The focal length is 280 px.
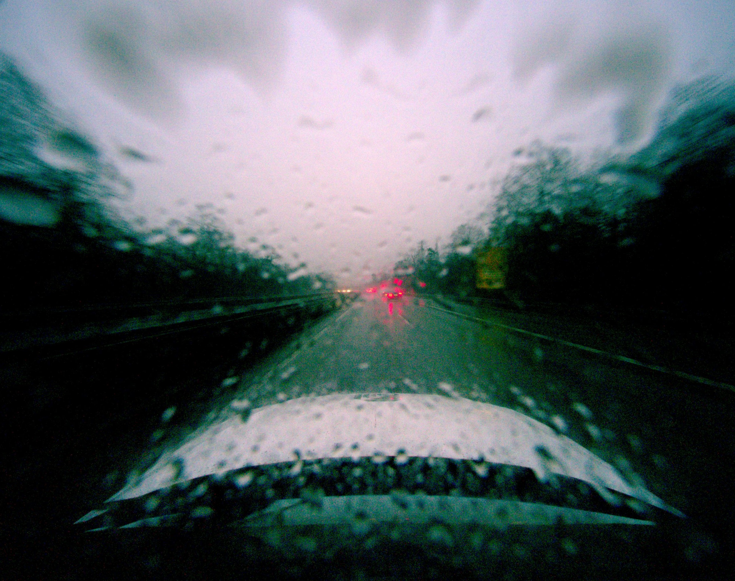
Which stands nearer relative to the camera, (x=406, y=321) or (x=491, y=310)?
(x=406, y=321)

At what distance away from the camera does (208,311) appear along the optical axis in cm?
698

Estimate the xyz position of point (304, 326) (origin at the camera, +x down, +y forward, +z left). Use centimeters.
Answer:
(155, 1148, 284)

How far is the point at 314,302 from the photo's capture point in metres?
19.2

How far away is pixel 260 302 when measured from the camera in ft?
32.4

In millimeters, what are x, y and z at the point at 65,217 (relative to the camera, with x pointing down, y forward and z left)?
(-7608, 29764, 33293)

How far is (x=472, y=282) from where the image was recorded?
2668 centimetres

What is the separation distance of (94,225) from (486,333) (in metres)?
37.0

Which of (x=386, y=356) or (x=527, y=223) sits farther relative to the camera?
(x=527, y=223)

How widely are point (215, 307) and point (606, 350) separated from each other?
31.4ft

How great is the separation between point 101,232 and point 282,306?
944 inches

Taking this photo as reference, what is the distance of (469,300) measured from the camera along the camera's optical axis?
26.7m

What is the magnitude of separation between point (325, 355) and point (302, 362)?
0.93 meters

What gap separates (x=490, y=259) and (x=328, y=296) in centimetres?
1592

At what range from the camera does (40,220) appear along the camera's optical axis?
23.0 meters

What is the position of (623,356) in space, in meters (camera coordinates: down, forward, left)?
(1.48, 6.09, -5.56)

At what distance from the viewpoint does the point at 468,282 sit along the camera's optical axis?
26853 millimetres

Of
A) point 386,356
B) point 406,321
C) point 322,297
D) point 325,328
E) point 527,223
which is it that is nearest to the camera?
point 386,356

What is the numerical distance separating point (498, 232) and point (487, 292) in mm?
5719

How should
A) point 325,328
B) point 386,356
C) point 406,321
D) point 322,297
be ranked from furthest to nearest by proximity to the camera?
point 322,297 > point 406,321 > point 325,328 > point 386,356

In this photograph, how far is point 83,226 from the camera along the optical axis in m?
24.2

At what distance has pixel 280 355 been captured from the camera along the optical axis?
21.1ft

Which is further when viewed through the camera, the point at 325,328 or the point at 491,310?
the point at 491,310
